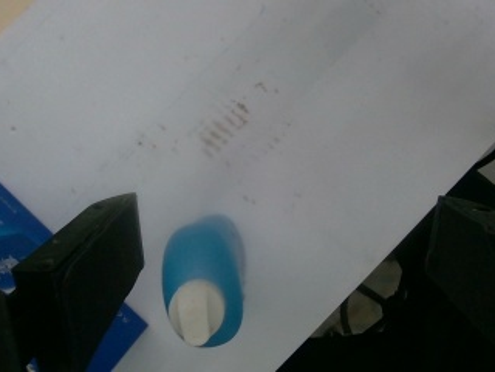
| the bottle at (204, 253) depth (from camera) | 23 cm |
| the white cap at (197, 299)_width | 3 cm |
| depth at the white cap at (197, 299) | 19 cm |
